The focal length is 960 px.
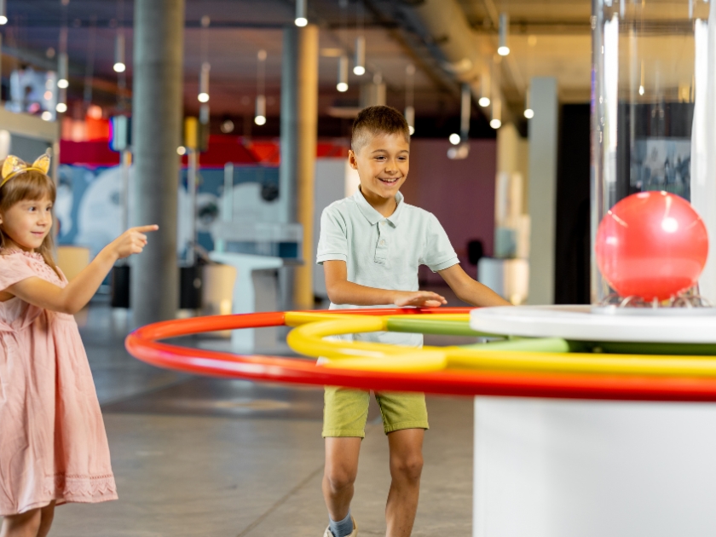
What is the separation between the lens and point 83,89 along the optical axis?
24.6 m

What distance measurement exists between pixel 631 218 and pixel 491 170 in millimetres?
28526

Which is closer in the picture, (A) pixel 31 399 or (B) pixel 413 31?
(A) pixel 31 399

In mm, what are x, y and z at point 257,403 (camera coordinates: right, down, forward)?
(-748, 1010, 7143)

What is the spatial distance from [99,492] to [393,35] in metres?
15.8

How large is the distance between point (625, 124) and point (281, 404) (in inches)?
205

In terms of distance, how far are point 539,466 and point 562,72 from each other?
70.6 feet

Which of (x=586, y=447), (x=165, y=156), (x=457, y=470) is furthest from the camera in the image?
(x=165, y=156)

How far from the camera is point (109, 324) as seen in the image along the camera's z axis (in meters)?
13.7

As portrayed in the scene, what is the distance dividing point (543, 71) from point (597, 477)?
70.4 feet

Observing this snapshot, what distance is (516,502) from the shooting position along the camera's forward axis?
186 cm

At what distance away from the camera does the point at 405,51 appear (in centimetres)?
1967

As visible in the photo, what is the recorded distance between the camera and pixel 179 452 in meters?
5.33

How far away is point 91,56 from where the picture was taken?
2088 cm

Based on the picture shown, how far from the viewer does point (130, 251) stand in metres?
2.50

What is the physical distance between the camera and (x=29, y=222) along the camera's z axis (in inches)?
112

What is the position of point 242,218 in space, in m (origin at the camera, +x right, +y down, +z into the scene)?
(-2.61, -1.13, 21.60)

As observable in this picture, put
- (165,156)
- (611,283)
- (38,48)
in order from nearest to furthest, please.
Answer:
1. (611,283)
2. (165,156)
3. (38,48)

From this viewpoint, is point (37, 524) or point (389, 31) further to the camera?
point (389, 31)

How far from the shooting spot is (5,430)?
8.75 ft

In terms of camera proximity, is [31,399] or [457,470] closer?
[31,399]

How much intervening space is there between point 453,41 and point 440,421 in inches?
414

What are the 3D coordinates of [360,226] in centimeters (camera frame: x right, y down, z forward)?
(1, -14, 309)
